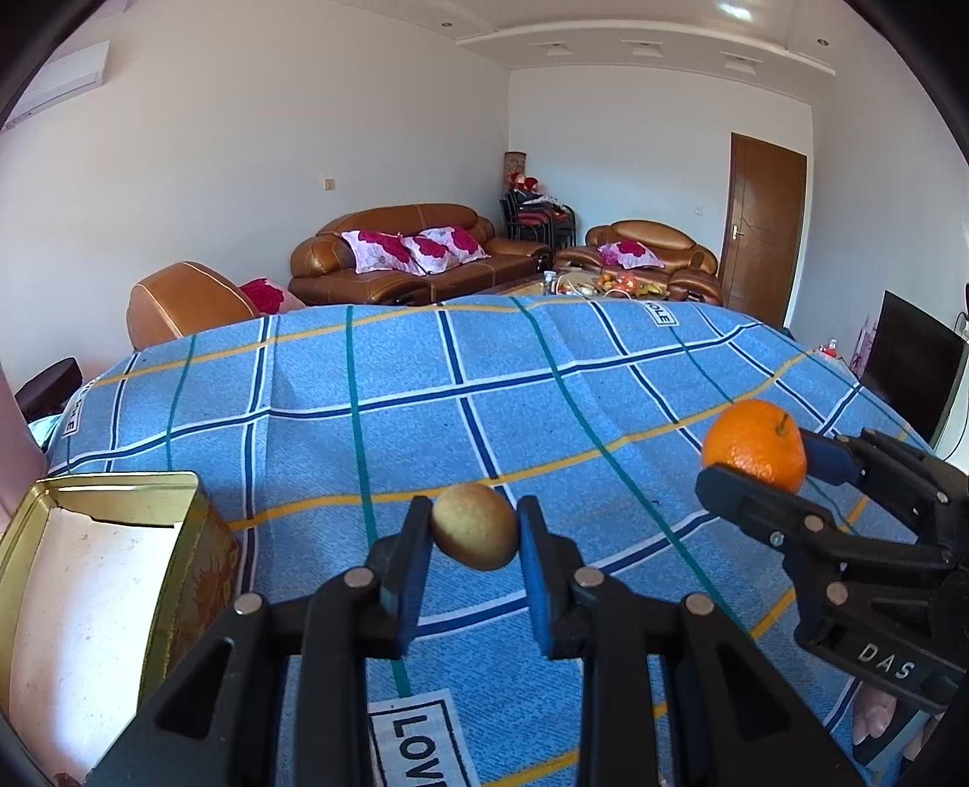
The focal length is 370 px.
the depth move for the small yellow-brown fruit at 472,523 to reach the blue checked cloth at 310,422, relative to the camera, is farther
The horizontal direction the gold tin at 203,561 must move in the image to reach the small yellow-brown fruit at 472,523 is right.
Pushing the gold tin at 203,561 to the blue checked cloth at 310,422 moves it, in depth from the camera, farther
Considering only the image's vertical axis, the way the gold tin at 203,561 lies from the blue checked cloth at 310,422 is down.
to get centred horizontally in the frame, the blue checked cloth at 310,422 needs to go right.
